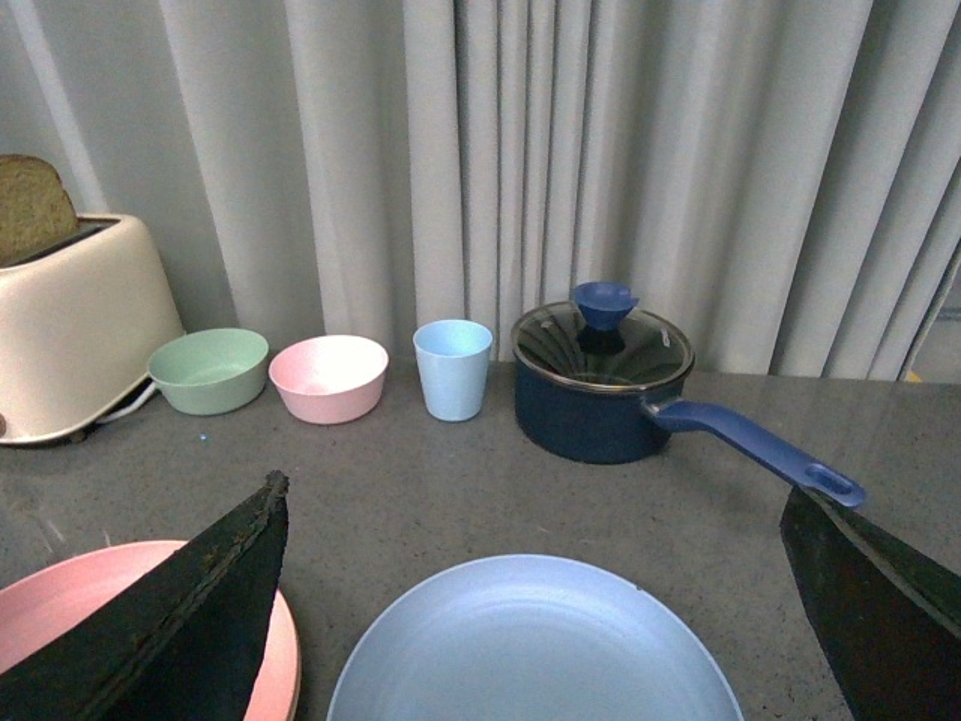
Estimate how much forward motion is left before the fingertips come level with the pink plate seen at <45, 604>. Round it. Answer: I'd say 17 cm.
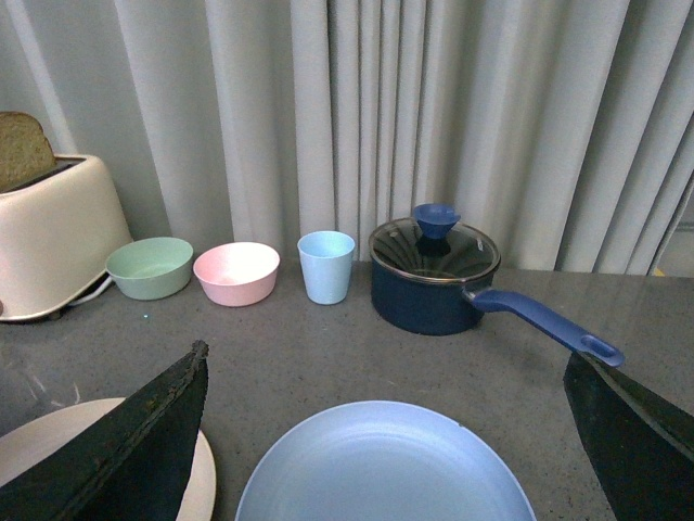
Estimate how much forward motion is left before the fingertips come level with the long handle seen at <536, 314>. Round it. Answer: I'd say 27 cm.
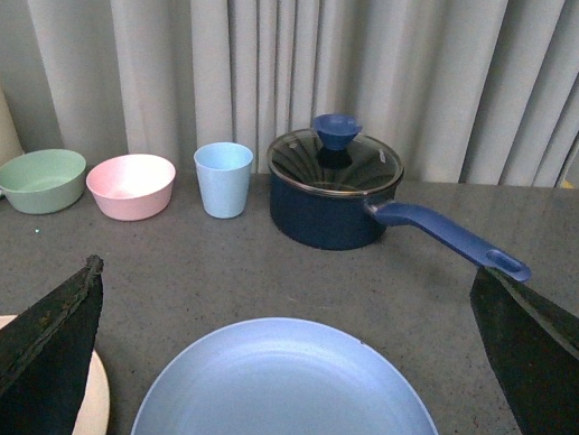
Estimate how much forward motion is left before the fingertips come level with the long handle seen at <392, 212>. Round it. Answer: I'd say 32 cm.
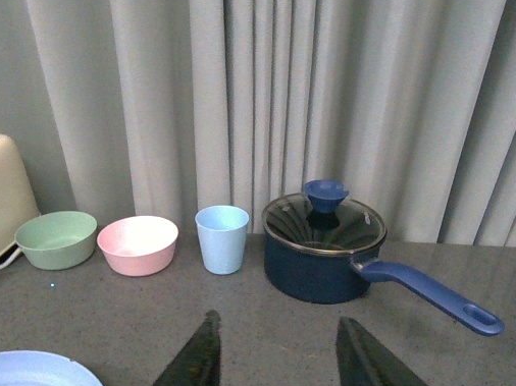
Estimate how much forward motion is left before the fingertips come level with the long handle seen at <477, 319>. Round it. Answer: I'd say 21 cm.
